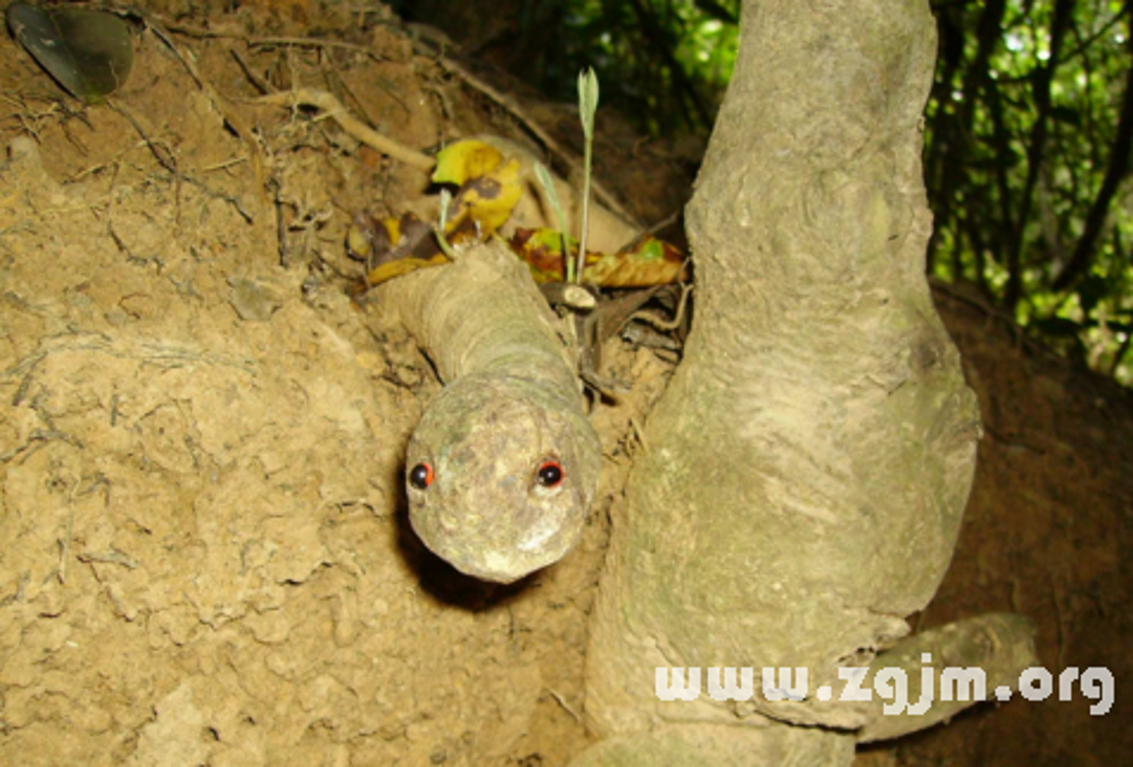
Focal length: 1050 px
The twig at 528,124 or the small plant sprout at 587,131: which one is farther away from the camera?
twig
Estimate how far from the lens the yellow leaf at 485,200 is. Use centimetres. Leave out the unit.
39.9
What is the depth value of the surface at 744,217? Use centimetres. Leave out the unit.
34.8
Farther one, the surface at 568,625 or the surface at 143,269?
surface at 568,625
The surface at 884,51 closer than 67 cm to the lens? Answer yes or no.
Yes.
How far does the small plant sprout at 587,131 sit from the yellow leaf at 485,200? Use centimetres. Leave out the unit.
4.7
